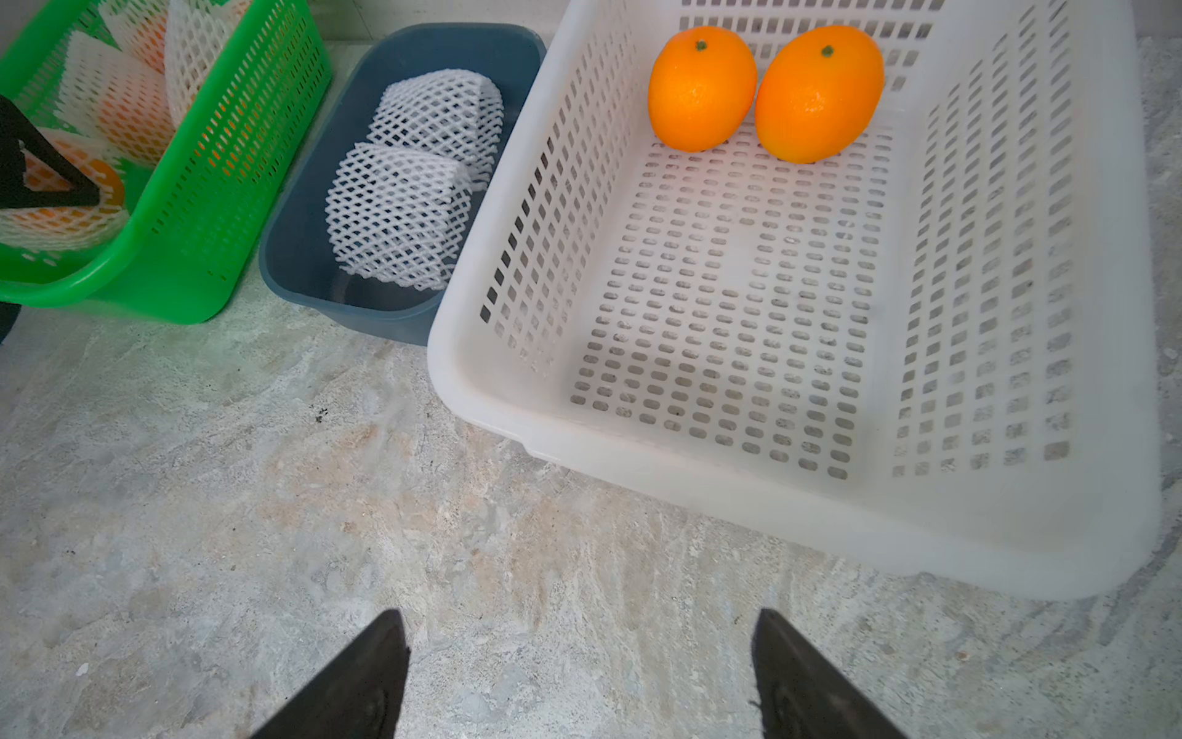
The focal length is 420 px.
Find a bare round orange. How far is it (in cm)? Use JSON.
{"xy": [703, 80], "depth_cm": 28.1}
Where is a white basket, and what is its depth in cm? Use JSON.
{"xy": [843, 350], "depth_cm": 25.9}
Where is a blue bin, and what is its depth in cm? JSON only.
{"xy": [502, 55], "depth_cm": 33.8}
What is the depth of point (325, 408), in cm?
32.0
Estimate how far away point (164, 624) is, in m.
0.286
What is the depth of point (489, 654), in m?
0.246
